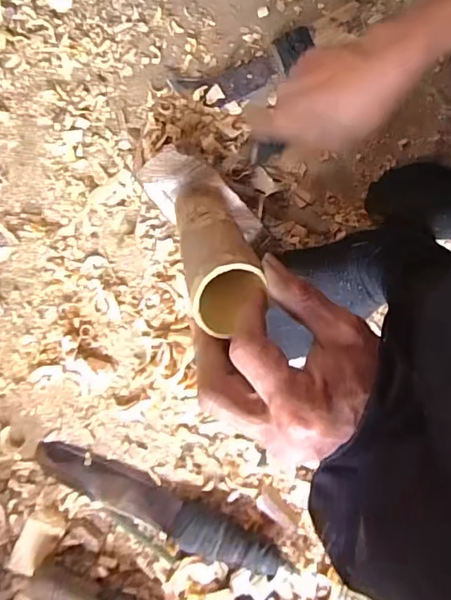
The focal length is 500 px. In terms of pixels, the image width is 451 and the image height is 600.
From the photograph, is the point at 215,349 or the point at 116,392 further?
the point at 116,392

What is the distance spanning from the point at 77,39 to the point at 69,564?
0.550 meters

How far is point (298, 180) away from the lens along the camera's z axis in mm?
553

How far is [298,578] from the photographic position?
1.834 feet

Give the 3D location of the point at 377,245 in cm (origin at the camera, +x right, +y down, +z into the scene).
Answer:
(13.6, -5.4, 43.6)

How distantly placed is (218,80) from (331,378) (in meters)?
0.392

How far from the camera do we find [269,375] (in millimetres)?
293

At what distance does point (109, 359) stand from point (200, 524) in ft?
0.586

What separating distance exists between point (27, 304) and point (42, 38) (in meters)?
0.313

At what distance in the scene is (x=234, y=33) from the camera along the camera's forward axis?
21.72 inches

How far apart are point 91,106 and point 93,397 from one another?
1.048ft

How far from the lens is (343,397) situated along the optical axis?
0.294 metres

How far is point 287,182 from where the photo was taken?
0.552 m

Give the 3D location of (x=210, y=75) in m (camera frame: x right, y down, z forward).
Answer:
(-0.018, -0.273, 0.552)

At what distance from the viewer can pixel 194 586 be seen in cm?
57.2

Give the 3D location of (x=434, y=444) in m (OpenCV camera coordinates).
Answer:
(0.096, 0.059, 0.248)

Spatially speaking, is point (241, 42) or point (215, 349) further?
point (241, 42)

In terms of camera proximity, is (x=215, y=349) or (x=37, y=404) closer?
(x=215, y=349)

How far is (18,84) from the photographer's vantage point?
1.883 feet

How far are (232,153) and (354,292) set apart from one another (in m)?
0.213

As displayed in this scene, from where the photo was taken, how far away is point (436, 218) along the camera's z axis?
0.481 m
